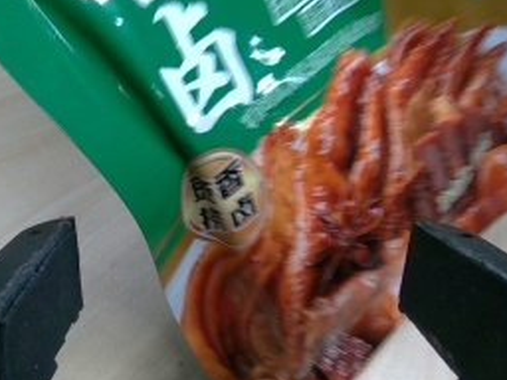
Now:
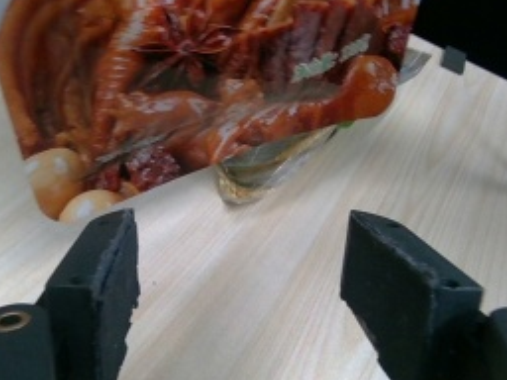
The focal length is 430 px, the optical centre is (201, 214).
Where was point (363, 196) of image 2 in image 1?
hidden
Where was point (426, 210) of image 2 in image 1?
out of view
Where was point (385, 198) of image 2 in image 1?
hidden
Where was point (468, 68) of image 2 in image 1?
out of view
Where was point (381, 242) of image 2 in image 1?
on the gripper
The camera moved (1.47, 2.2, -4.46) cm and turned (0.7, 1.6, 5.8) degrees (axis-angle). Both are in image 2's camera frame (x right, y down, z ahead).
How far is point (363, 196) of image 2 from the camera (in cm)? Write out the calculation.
Match in image 1: hidden, so can't triangulate
Depth by eye ≈ 25.0 cm
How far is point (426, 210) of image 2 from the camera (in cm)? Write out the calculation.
Match in image 1: out of view, so can't triangulate
Depth by eye ≈ 25.5 cm
